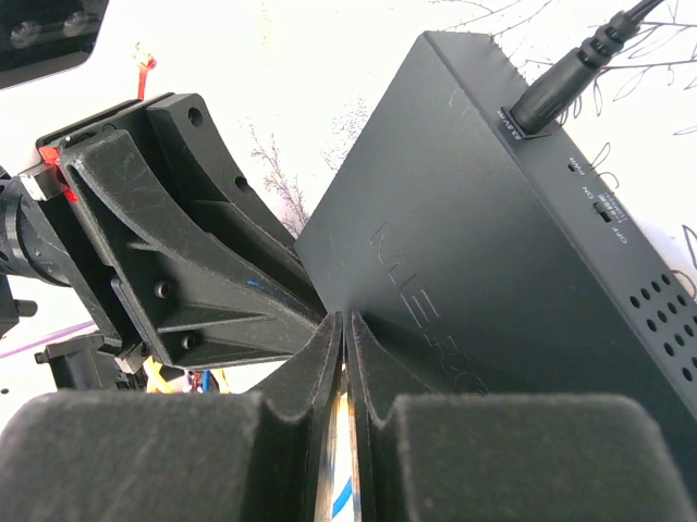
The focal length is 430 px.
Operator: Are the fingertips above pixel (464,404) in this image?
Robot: Yes.
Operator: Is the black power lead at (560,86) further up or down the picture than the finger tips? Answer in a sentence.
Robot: In the picture, the black power lead at (560,86) appears further up.
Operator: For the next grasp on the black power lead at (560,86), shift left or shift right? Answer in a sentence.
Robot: Relative to the end effector, the black power lead at (560,86) falls on the right.
